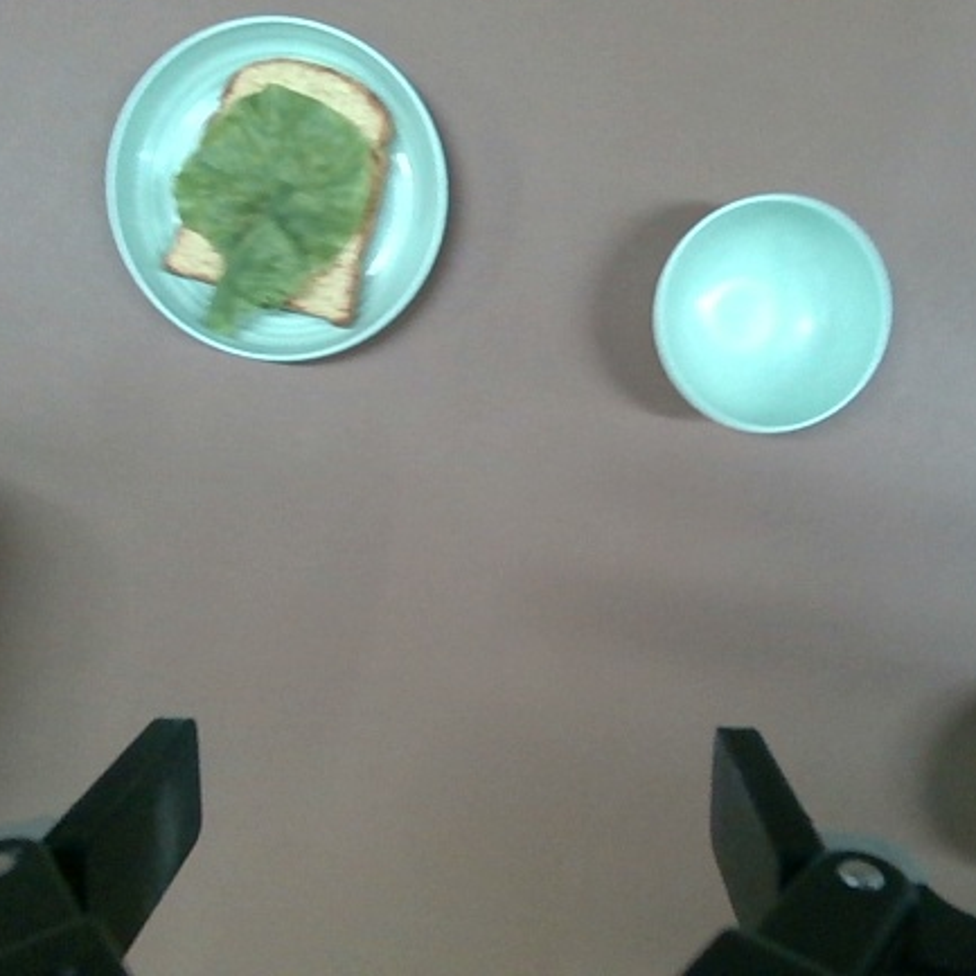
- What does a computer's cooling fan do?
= It moves air through the computer to keep its parts from overheating.
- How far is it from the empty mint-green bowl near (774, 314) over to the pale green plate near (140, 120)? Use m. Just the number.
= 0.401
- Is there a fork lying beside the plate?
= No, there is no fork beside the plate.
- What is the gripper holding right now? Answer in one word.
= Nothing
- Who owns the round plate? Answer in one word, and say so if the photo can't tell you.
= Unknown
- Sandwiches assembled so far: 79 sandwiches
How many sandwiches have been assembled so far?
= So far, 79 sandwiches have been assembled.
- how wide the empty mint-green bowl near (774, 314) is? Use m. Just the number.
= 0.140
